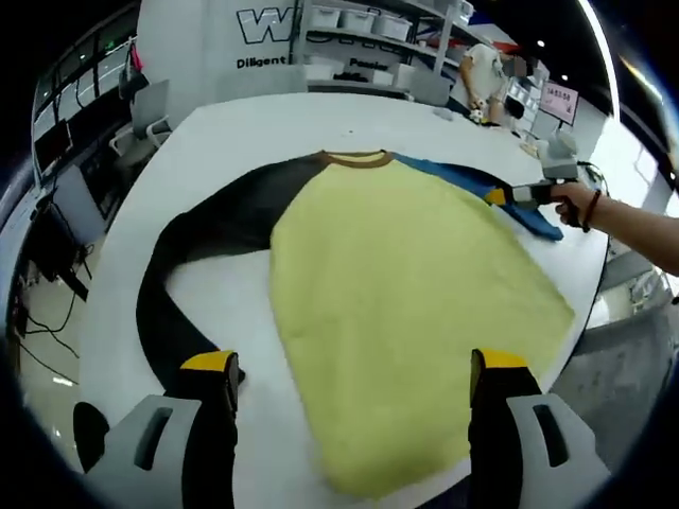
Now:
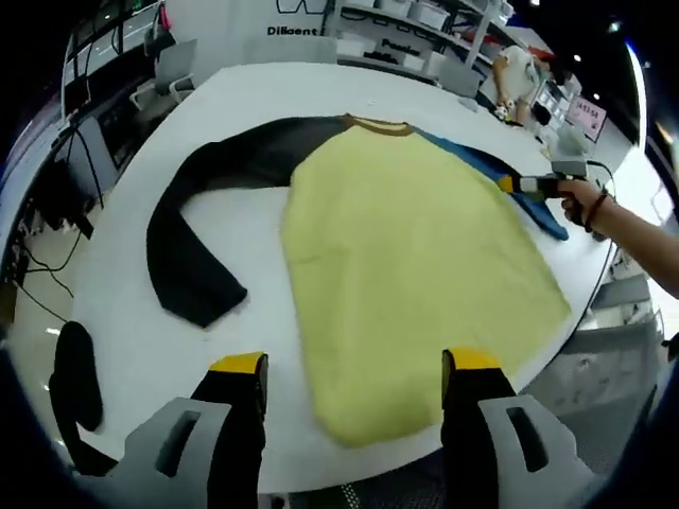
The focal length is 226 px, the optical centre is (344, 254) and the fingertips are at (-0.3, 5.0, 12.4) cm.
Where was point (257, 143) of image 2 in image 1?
[233, 201]
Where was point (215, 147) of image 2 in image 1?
[189, 218]
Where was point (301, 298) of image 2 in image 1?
[300, 372]
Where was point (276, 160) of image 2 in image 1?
[255, 218]
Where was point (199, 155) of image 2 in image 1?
[174, 228]
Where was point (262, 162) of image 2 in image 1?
[241, 222]
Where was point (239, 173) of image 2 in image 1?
[218, 240]
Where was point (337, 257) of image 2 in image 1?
[331, 319]
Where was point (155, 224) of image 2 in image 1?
[142, 304]
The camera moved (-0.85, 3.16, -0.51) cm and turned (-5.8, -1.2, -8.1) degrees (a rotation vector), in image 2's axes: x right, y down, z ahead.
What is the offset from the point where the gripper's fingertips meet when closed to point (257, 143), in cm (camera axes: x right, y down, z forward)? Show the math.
Match in image 1: (233, 201)
Lens distortion: too large to triangulate
Estimated depth ≈ 22.9 cm
Right of the camera ≈ -10.3 cm
Down from the camera ≈ -13.1 cm
Offset = (right, down, depth) - fingertips = (-10.3, -13.1, 22.9) - (-0.3, 5.0, 12.4) = (-10.0, -18.1, 10.5) cm
Between the fingers? no
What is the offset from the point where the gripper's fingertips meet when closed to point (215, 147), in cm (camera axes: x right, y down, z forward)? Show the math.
Match in image 1: (189, 218)
Lens distortion: too large to triangulate
Estimated depth ≈ 17.7 cm
Right of the camera ≈ -12.6 cm
Down from the camera ≈ -10.5 cm
Offset = (right, down, depth) - fingertips = (-12.6, -10.5, 17.7) - (-0.3, 5.0, 12.4) = (-12.3, -15.5, 5.3) cm
Between the fingers? no
